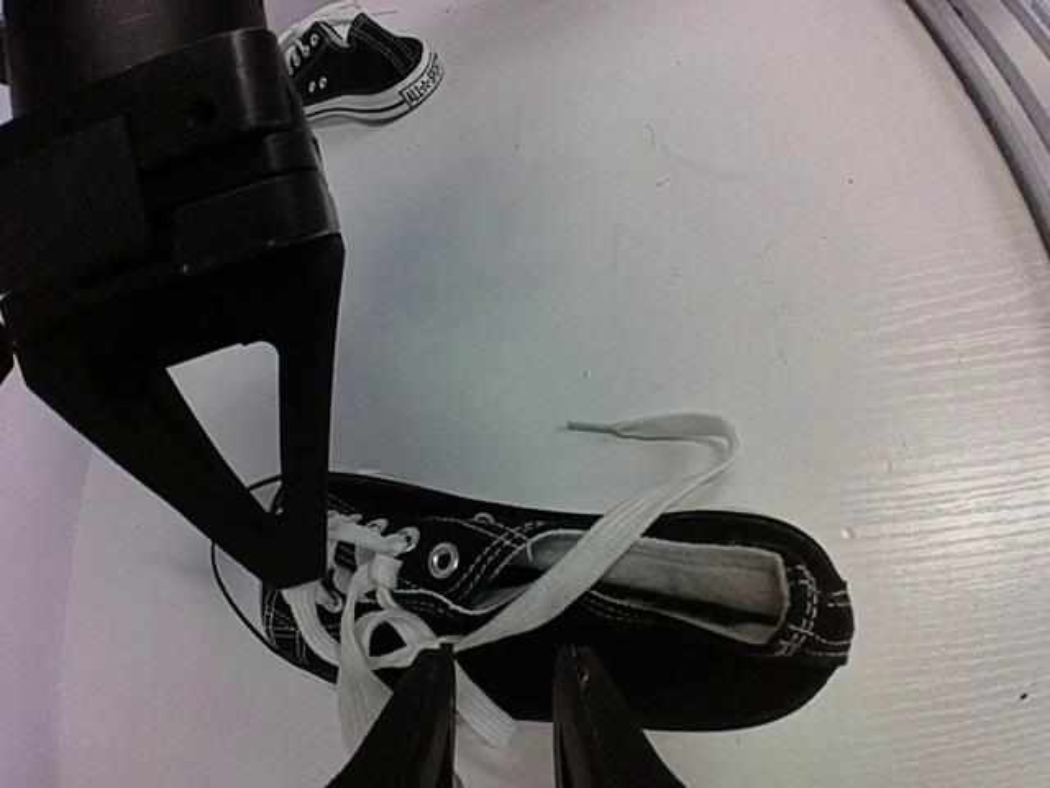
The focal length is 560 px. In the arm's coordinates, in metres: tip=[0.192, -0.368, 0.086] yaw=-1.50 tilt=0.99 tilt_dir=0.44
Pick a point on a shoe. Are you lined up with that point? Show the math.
Shoe: pixel (351, 69)
Where the gripper would land if it went straight down: (642, 650)
Gap right in the picture ≈ -0.147 m
Gap up in the picture ≈ 0.348 m
Picture right, in the arm's axes = (cos(yaw), sin(yaw)) = (cos(-1.50), sin(-1.50)) = (0.071, -0.997)
Picture up, in the arm's axes = (-sin(yaw), cos(yaw)) = (0.997, 0.071)
Move = gap right · picture right + gap up · picture up = -0.147 · (0.071, -0.997) + 0.348 · (0.997, 0.071) = (0.337, 0.171) m
New position = tip + move = (0.192, -0.368) + (0.337, 0.171) = (0.529, -0.197) m
Length of the move = √(0.337² + 0.171²) = 0.378 m
Lined up (within 0.02 m)? 0.378 ≥ 0.02, so no
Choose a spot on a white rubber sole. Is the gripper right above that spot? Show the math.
White rubber sole: pixel (388, 105)
Where the gripper would land if it went straight down: (642, 650)
Gap right in the picture ≈ -0.130 m
Gap up in the picture ≈ 0.321 m
Picture right, in the arm's axes = (cos(yaw), sin(yaw)) = (cos(-1.50), sin(-1.50)) = (0.071, -0.997)
Picture up, in the arm's axes = (-sin(yaw), cos(yaw)) = (0.997, 0.071)
Move = gap right · picture right + gap up · picture up = -0.130 · (0.071, -0.997) + 0.321 · (0.997, 0.071) = (0.311, 0.152) m
New position = tip + move = (0.192, -0.368) + (0.311, 0.152) = (0.503, -0.216) m
Length of the move = √(0.311² + 0.152²) = 0.346 m
Lined up (within 0.02 m)? 0.346 ≥ 0.02, so no
